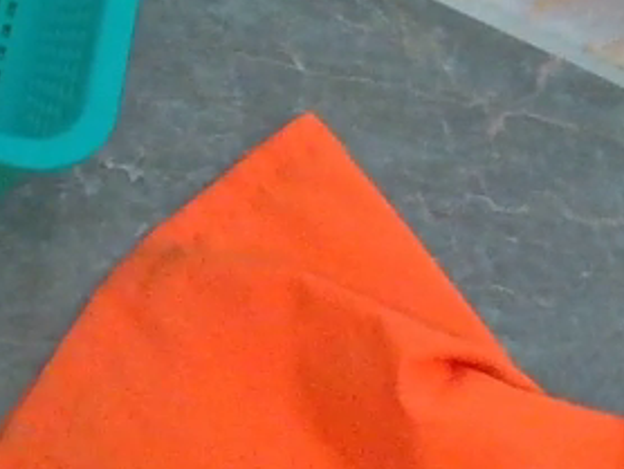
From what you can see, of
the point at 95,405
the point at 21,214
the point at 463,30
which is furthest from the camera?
the point at 463,30

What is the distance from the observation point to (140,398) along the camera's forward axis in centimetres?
39.0

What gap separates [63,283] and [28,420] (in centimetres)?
7.2

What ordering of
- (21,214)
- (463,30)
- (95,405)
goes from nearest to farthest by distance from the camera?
(95,405) → (21,214) → (463,30)

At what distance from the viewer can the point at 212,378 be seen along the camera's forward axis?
0.406 metres

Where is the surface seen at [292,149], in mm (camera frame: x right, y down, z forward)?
(-11, -45, 493)

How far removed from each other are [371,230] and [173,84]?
135 mm

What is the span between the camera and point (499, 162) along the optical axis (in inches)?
22.64

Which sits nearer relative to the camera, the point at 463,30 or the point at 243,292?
the point at 243,292

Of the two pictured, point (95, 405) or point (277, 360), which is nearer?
point (95, 405)

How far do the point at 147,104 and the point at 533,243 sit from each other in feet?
0.809

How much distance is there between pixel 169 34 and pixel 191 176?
9.1 centimetres

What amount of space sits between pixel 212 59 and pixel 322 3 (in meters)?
0.096

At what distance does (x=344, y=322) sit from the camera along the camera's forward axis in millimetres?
432

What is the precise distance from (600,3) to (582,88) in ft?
0.210

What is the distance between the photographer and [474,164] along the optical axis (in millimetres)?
565

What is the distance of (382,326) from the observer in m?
0.425

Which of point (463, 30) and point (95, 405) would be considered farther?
point (463, 30)

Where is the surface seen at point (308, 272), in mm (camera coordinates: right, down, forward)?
(-2, 20, 445)

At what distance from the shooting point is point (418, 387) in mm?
423

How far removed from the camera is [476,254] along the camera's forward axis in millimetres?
530

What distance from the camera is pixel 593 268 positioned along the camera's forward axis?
1.859 feet

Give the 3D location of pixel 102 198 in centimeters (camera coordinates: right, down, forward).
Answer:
(-10.6, -1.8, 44.2)
